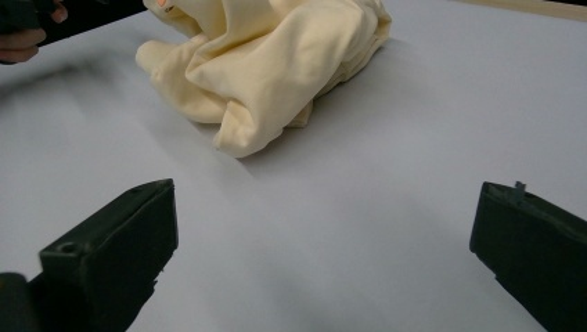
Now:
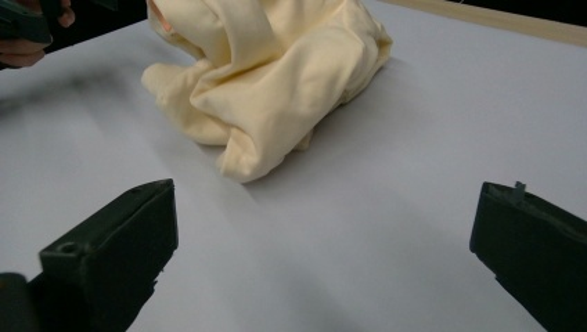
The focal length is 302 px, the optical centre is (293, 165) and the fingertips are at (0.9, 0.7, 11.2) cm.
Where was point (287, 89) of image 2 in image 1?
[284, 57]
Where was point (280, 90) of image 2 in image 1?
[277, 58]
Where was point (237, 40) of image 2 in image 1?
[232, 6]
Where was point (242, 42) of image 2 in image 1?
[238, 8]
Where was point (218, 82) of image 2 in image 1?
[213, 55]
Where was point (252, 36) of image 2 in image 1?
[248, 4]
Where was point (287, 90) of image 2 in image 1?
[284, 58]
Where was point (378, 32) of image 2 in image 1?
[377, 8]
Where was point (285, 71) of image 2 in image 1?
[282, 39]
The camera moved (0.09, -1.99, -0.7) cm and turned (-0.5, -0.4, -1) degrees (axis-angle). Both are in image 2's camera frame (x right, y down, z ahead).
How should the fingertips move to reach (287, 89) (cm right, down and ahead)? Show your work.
Match in image 1: (284, 57)
Lens distortion: small
With the camera's turn undone = (284, 57) rotated by (0.5, 0.4, 1) degrees = (288, 54)
Shift in y = 54 − 89 = -35 px
Pixels from centre = 54 − 165 = -111 px
Depth = (focal length × move down − pixels from centre × move ahead) / shift = (302 × (-1.99) − (-111) × (-0.7)) / (-35) = (-600.98 − 77.7) / (-35) = -678.68 / (-35) = 19.4 cm
Right of the camera = (x − centre x) × depth / focal length = (287 − 293) × 19.4 / 302 = -0.4 cm
Down from the camera = (y − centre y) × depth / focal length = (89 − 165) × 19.4 / 302 = -4.9 cm
Offset = (right, down, depth) − fingertips = (-0.4, -4.9, 19.4) − (0.9, 0.7, 11.2) = (-1.3, -5.6, 8.2) cm
Between the fingers? no
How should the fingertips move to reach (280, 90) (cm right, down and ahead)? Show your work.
Match in image 1: (277, 58)
Lens distortion: small
With the camera's turn undone = (277, 58) rotated by (0.5, 0.4, 1) degrees = (281, 55)
Shift in y = 55 − 90 = -35 px
Pixels from centre = 55 − 165 = -110 px
Depth = (focal length × move down − pixels from centre × move ahead) / shift = (302 × (-1.99) − (-110) × (-0.7)) / (-35) = (-600.98 − 77) / (-35) = -677.98 / (-35) = 19.4 cm
Right of the camera = (x − centre x) × depth / focal length = (280 − 293) × 19.4 / 302 = -0.8 cm
Down from the camera = (y − centre y) × depth / focal length = (90 − 165) × 19.4 / 302 = -4.8 cm
Offset = (right, down, depth) − fingertips = (-0.8, -4.8, 19.4) − (0.9, 0.7, 11.2) = (-1.7, -5.5, 8.2) cm
Between the fingers? no
